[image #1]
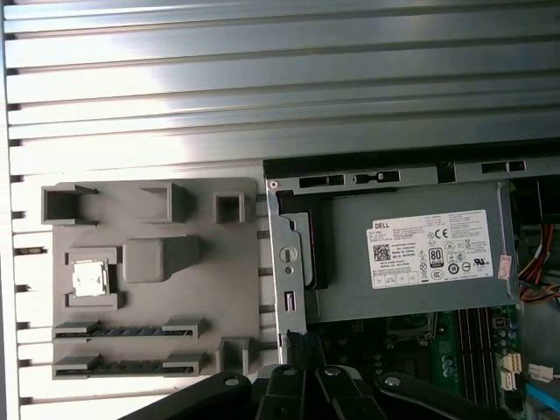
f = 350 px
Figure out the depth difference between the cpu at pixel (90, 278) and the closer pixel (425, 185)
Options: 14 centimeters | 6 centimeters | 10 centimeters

14 centimeters

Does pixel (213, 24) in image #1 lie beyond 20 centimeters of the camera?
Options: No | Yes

Yes

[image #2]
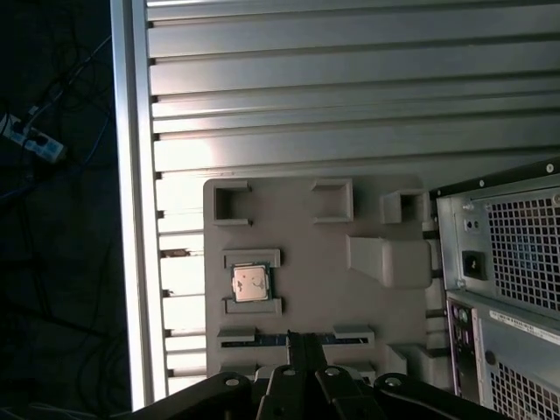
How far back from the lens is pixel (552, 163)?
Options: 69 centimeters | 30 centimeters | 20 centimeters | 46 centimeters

20 centimeters

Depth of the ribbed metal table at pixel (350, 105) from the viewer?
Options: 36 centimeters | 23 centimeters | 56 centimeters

36 centimeters

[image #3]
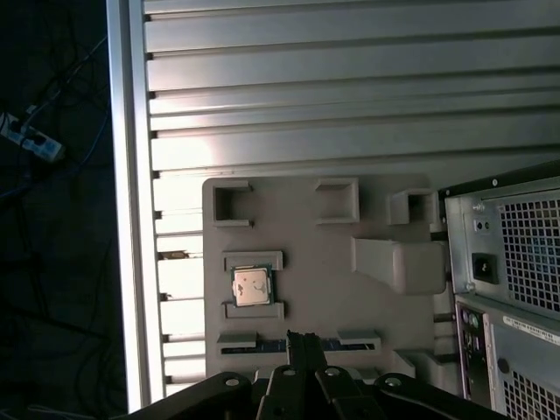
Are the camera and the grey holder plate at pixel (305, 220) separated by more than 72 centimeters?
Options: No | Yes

No

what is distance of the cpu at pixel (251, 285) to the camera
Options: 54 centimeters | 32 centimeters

32 centimeters

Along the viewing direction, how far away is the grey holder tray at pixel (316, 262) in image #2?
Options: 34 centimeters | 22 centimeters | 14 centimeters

34 centimeters

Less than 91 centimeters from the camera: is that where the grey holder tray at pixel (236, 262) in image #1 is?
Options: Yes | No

Yes

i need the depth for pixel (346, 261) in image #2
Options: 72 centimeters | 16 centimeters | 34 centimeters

34 centimeters

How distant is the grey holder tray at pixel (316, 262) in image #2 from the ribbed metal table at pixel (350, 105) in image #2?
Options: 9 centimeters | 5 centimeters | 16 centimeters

16 centimeters

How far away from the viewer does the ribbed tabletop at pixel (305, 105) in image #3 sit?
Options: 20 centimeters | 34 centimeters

34 centimeters

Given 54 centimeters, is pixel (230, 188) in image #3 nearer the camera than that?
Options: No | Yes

Yes

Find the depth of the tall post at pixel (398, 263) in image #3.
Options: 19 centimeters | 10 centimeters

19 centimeters

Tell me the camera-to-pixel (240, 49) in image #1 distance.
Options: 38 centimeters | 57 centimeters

38 centimeters

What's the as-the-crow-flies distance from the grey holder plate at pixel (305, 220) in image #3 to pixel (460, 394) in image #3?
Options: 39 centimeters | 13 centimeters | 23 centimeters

23 centimeters

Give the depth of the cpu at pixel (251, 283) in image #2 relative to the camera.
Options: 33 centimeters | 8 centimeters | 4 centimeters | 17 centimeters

33 centimeters

